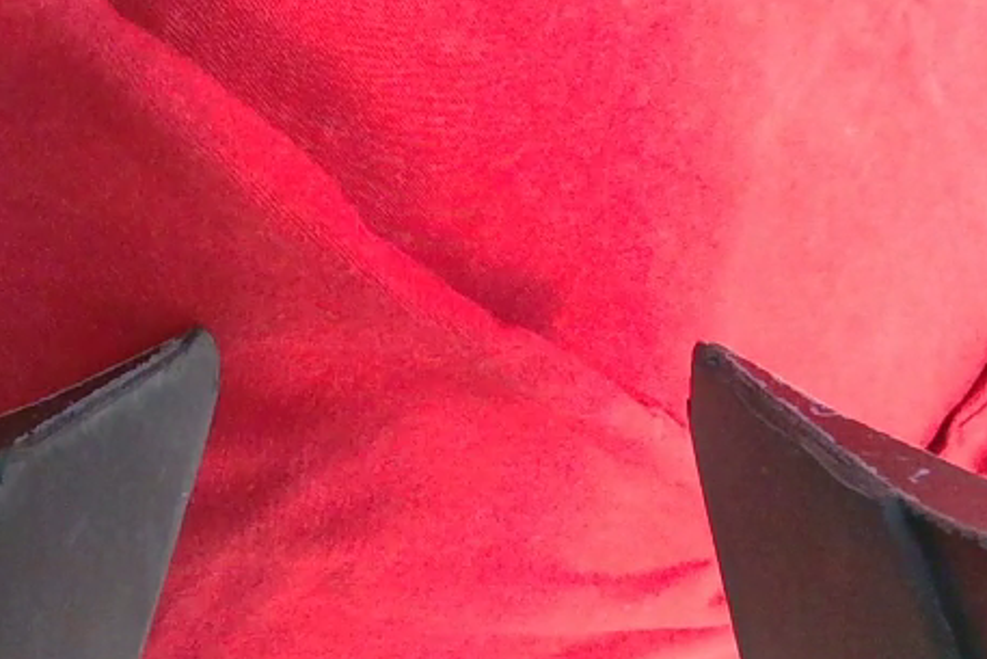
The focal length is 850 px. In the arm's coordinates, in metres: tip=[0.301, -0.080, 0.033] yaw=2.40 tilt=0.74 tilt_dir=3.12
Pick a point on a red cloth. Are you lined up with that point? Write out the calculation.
Red cloth: at (471, 72)
Spot straight below the gripper: (393, 316)
Offset right in the image ≈ 0.020 m
Offset up in the image ≈ 0.044 m
Image right, in the arm's axes = (cos(yaw), sin(yaw)) = (cos(2.40), sin(2.40)) = (-0.737, 0.675)
Image up, in the arm's axes = (-sin(yaw), cos(yaw)) = (-0.675, -0.737)
Move = offset right × image right + offset up × image up = 0.020 × (-0.737, 0.675) + 0.044 × (-0.675, -0.737) = (-0.044, -0.019) m
New position = tip + move = (0.301, -0.080) + (-0.044, -0.019) = (0.257, -0.099) m
Distance to move = √((-0.044)² + (-0.019)²) = 0.048 m
Lined up (within 0.02 m)? 0.048 ≥ 0.02, so no
